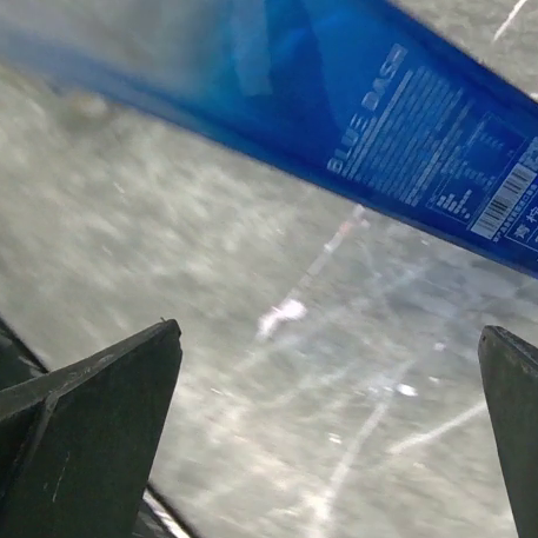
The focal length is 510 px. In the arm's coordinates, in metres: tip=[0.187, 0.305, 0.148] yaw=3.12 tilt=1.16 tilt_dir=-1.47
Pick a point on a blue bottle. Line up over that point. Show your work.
Blue bottle: pixel (305, 75)
Spot straight below the gripper: (403, 371)
Error right in the picture ≈ 0.000 m
Error up in the picture ≈ 0.072 m
Picture right, in the arm's axes = (cos(yaw), sin(yaw)) = (cos(3.12), sin(3.12)) = (-1.000, 0.022)
Picture up, in the arm's axes = (-sin(yaw), cos(yaw)) = (-0.022, -1.000)
Move = error right · picture right + error up · picture up = 0.000 · (-1.000, 0.022) + 0.072 · (-0.022, -1.000) = (-0.002, -0.072) m
New position = tip + move = (0.187, 0.305) + (-0.002, -0.072) = (0.185, 0.233) m
Distance to move = √((-0.002)² + (-0.072)²) = 0.072 m
Lined up before the move (within 0.02 m)? 0.072 ≥ 0.02, so no
